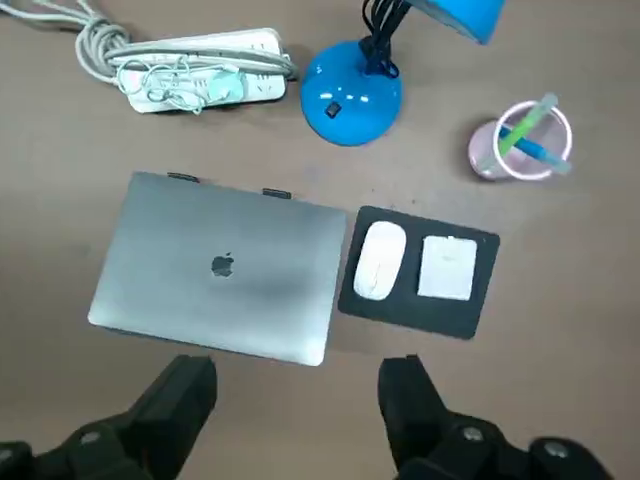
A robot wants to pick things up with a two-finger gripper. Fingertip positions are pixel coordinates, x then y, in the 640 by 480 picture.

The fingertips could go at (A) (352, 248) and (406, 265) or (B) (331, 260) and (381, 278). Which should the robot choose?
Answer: A

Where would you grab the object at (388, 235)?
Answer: [[352, 254], [404, 268]]

